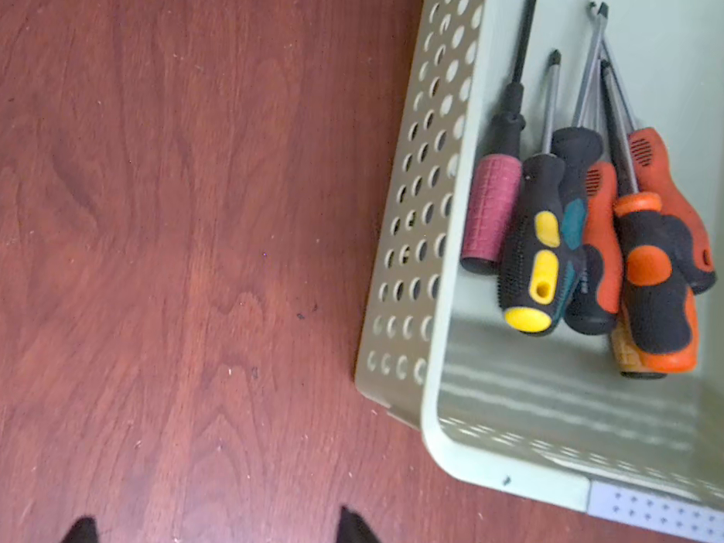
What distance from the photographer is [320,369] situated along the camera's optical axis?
0.263m

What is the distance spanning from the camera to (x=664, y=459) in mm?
329

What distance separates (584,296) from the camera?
11.69 inches

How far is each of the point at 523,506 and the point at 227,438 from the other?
6.10 inches

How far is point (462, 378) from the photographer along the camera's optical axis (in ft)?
0.953

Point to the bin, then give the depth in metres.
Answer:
[512, 467], 0.201 metres

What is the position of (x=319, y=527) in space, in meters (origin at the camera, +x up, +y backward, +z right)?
(-0.113, -0.258, -0.023)

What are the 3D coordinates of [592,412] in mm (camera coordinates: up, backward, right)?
(-67, -318, 113)

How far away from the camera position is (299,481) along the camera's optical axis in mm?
256

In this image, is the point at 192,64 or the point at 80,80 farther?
the point at 192,64

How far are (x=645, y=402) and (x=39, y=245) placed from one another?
12.68 inches

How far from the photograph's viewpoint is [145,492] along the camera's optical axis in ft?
0.745

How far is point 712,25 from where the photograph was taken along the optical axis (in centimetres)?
36.9

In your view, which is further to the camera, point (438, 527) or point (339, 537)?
point (438, 527)

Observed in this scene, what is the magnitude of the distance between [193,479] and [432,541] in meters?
0.121

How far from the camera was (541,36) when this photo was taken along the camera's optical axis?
0.323 metres

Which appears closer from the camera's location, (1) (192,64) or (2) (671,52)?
(1) (192,64)

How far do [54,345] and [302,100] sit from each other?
167mm
